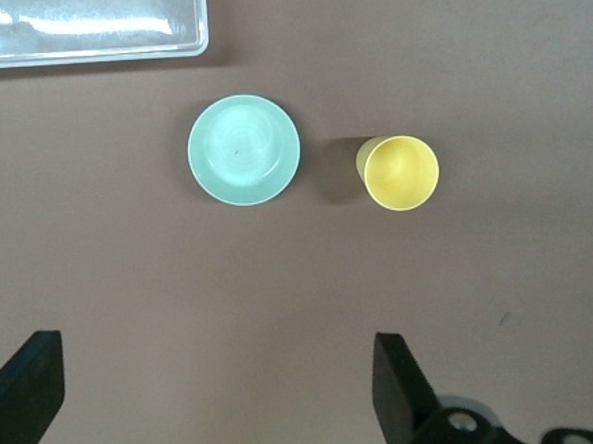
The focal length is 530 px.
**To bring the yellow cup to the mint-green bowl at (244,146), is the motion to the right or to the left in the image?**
Left

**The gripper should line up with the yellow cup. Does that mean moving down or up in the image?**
Up

